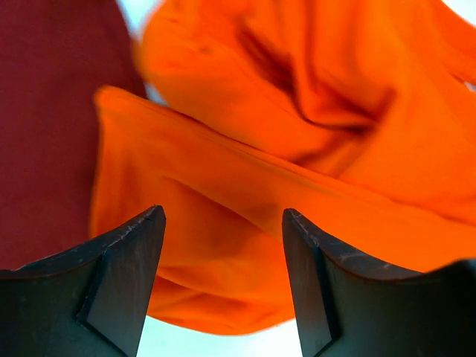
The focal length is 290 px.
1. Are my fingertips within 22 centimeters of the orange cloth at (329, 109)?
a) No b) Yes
b
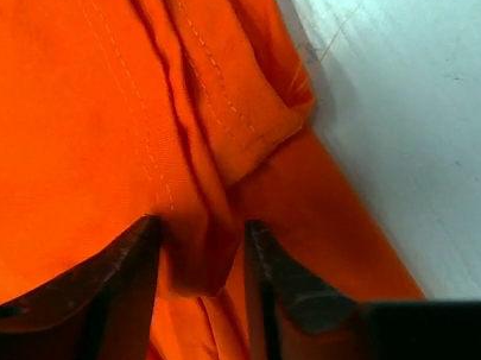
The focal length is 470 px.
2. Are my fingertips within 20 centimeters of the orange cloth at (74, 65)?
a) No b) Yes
b
